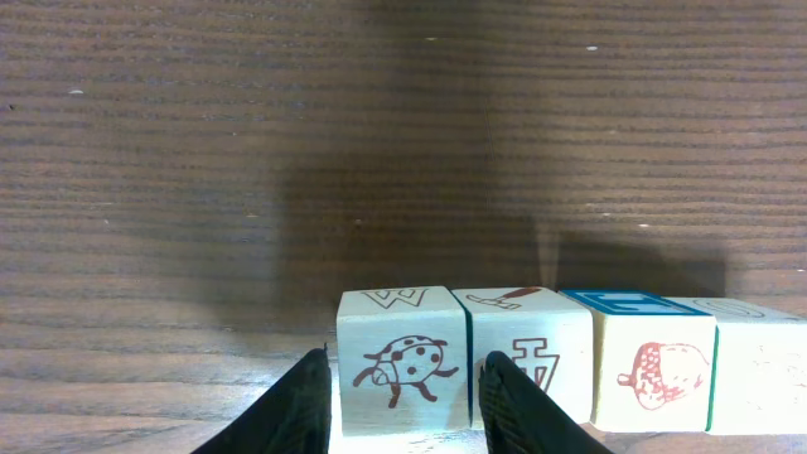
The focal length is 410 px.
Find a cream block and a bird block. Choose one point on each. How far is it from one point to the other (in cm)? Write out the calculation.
Cream block: at (399, 323), depth ≈ 9.1 cm
Bird block: at (531, 325), depth ≈ 9.6 cm
Gap across the image ≈ 3.1 cm
Depth gap = 9.6 - 9.1 = 0.5 cm
Straight-line distance = √(gap across the image² + depth gap²) = √(3.1² + 0.5²) = 3.1 cm
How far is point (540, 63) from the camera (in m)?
0.125
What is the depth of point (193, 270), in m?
0.119
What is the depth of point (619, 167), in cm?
12.9
